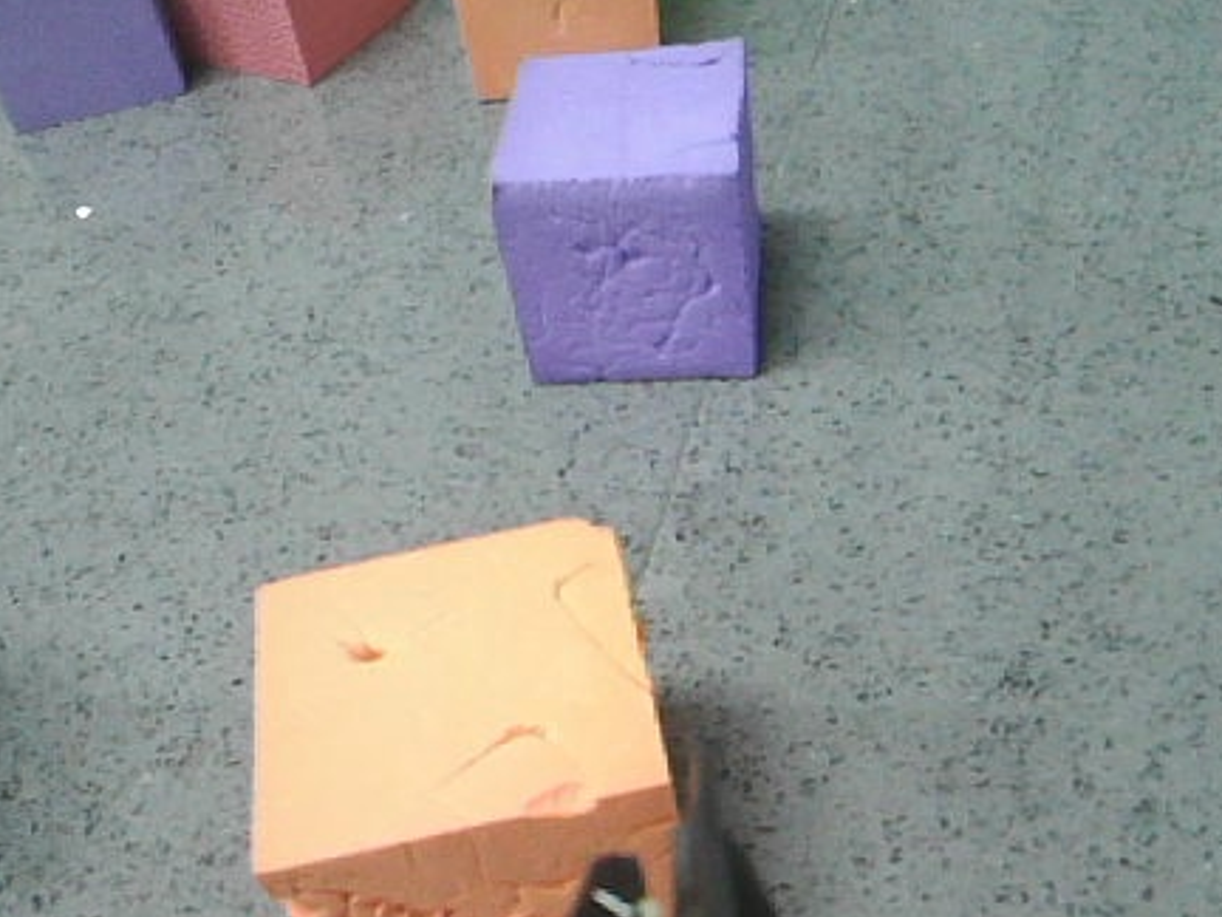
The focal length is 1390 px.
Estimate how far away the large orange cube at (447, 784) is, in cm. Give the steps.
Physical span ≈ 6.2 cm
Endpoints: (257, 825), (661, 738)
Span in the image = √((661 − 257)² + (825 − 738)²) = 413 px
Depth = focal length × physical span ÷ span in the image = 1390 × 6.2 ÷ 413 = 20.9 cm
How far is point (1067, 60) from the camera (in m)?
0.439
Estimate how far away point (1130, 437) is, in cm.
32.6
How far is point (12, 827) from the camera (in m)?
0.288
